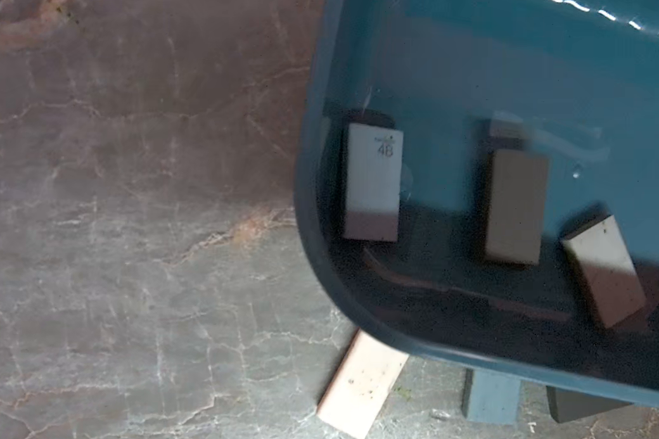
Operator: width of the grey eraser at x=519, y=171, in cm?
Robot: 2.4
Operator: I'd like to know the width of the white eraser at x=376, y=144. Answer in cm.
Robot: 2.3
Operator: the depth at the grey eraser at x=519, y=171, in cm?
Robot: 17.8
